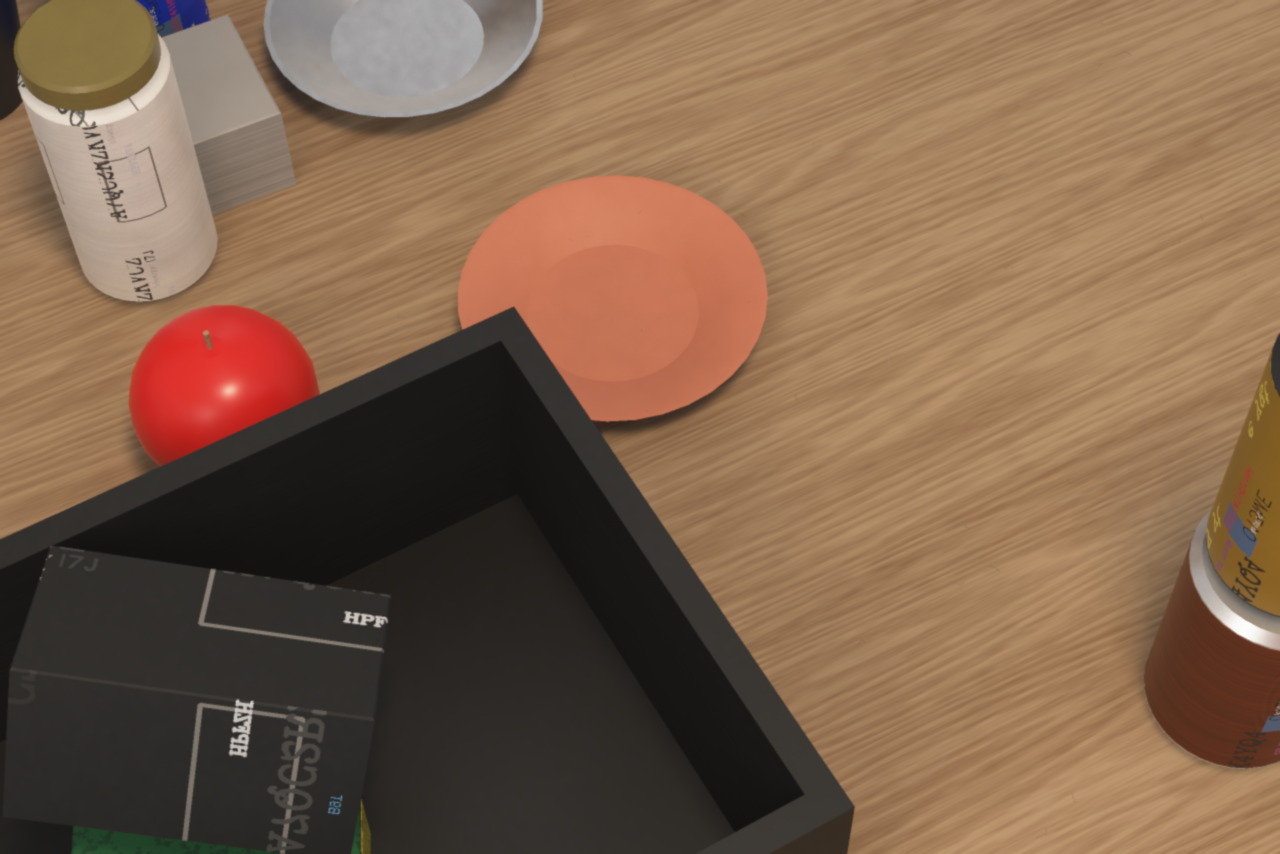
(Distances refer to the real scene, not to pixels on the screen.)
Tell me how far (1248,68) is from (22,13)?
2.126ft

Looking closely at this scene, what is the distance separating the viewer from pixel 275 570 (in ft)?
3.12

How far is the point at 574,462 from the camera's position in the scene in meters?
0.89

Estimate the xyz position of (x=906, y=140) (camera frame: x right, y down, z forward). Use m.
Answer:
(0.135, -0.146, 1.130)

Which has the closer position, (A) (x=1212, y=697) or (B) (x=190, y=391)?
(A) (x=1212, y=697)

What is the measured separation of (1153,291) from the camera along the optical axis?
42.26 inches

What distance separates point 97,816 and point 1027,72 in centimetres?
61.3

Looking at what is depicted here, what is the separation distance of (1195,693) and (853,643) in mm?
149

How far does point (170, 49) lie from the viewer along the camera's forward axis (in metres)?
1.10

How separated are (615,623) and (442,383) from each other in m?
0.13

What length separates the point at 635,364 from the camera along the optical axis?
104.7cm

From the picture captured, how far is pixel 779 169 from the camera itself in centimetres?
112.0

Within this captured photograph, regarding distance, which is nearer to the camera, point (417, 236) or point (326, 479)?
point (326, 479)

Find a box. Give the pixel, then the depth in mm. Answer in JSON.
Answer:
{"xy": [193, 704], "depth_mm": 802}

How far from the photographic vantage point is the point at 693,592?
33.22 inches

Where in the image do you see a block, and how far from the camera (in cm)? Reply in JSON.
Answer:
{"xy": [229, 115], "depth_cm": 107.1}

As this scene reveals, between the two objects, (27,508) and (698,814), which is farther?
(27,508)

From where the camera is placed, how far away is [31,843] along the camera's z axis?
91.5cm

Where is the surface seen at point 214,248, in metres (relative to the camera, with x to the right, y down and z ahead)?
(-0.207, -0.087, 1.083)
